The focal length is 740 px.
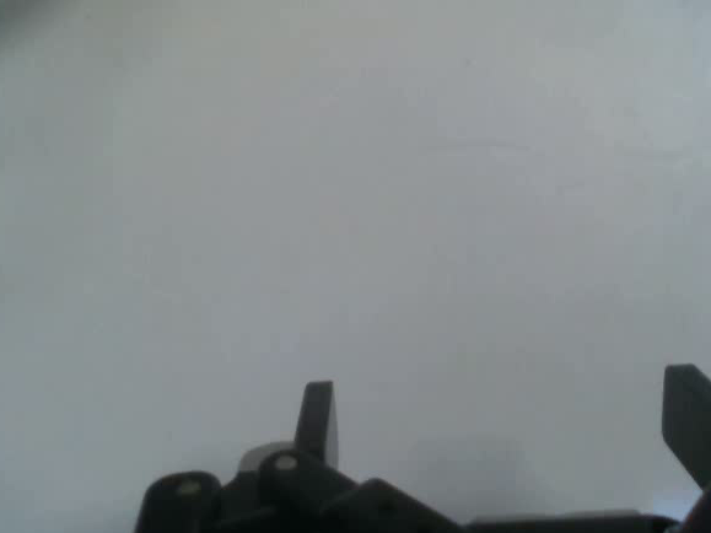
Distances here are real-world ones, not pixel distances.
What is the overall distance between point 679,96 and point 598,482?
0.159 meters

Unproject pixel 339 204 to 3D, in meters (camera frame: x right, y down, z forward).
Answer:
(-0.007, -0.026, 0.314)

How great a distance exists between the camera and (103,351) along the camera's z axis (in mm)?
321

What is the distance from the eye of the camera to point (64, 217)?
325 millimetres

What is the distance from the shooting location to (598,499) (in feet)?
0.980

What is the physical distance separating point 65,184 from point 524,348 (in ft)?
0.683

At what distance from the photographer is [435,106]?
312mm

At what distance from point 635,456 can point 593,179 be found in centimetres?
11.2

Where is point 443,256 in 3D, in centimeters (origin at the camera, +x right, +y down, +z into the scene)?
(3.7, -0.4, 30.9)

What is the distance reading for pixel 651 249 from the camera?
301 millimetres

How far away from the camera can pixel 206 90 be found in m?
0.322

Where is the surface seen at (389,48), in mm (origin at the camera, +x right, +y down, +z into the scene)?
(14, -92, 315)

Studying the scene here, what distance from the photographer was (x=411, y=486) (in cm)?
30.6

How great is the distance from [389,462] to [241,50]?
0.608ft

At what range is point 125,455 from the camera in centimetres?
31.8

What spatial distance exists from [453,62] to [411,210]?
0.065m

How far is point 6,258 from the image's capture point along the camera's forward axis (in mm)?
327

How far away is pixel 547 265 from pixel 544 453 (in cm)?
7.6
